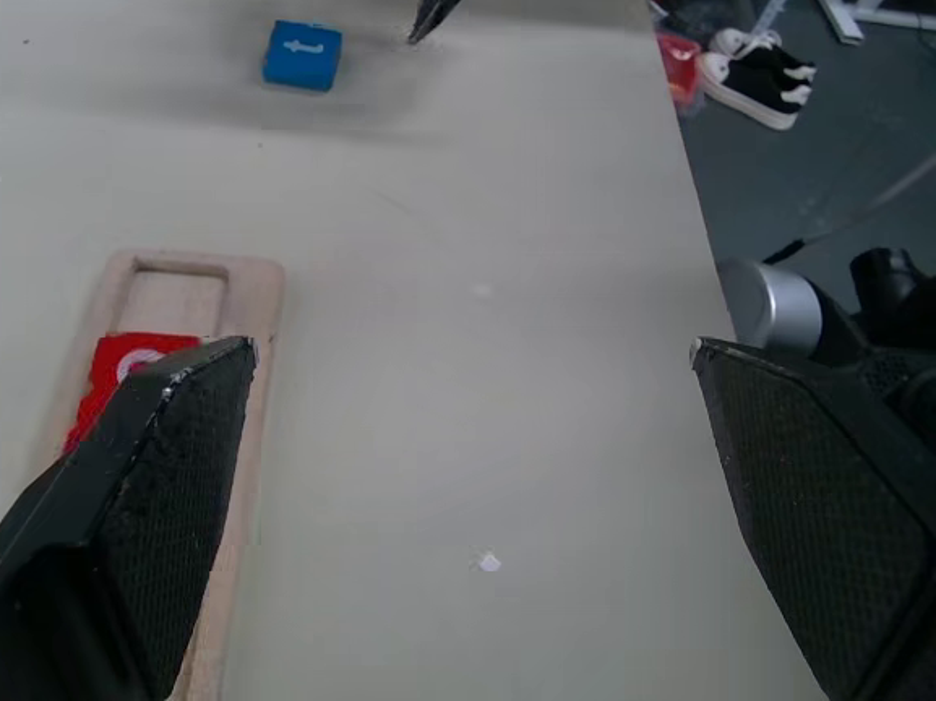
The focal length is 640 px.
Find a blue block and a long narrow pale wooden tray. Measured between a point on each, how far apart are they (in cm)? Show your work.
Blue block: pixel (304, 52), depth ≈ 26.3 cm
Long narrow pale wooden tray: pixel (184, 294), depth ≈ 20.1 cm
Gap in the image plane ≈ 10.5 cm
Depth gap = 26.3 - 20.1 = 6.2 cm
Total distance = sqrt(gap in the image plane^2 + depth gap^2) = sqrt(10.5^2 + 6.2^2) = 12.2 cm
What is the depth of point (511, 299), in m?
0.220
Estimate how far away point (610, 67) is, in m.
0.302
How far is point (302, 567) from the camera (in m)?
0.163
